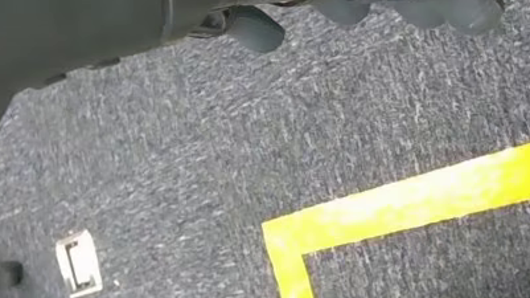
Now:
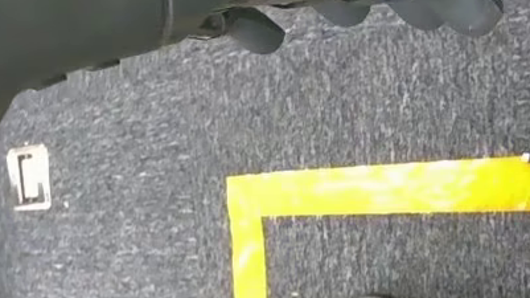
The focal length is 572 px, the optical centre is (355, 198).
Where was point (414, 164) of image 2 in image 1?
[439, 171]
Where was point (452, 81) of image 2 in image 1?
[460, 81]
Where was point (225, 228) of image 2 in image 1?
[269, 273]
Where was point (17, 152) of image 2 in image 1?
[64, 243]
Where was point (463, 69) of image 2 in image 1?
[468, 67]
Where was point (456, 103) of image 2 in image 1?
[469, 102]
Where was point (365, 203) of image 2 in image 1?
[399, 219]
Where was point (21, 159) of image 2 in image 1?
[69, 248]
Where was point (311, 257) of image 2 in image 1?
[357, 285]
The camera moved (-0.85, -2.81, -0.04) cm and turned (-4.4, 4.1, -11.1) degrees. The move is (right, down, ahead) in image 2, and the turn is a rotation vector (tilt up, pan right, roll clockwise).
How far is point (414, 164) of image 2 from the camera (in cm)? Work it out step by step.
Match in image 1: (439, 171)
Lens distortion: small
Corrected for the turn = (439, 171) rotated by (4.4, -4.1, 11.1) degrees = (406, 140)
Disparity in y = 140 - 164 = -24 px
Pixels from centre = 140 - 198 = -58 px
Depth = (focal length * move down - pixels from centre * move ahead) / disparity = (572 * (-2.81) - (-58) * (-0.04)) / (-24) = (-1607.32 - 2.32) / (-24) = -1609.64 / (-24) = 67.1 cm
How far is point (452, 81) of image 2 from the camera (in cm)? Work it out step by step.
Match in image 1: (460, 81)
Lens distortion: small
Corrected for the turn = (460, 81) rotated by (4.4, -4.1, 11.1) degrees = (445, 55)
Disparity in y = 55 - 81 = -26 px
Pixels from centre = 55 - 198 = -143 px
Depth = (focal length * move down - pixels from centre * move ahead) / disparity = (572 * (-2.81) - (-143) * (-0.04)) / (-26) = (-1607.32 - 5.72) / (-26) = -1613.04 / (-26) = 62.0 cm
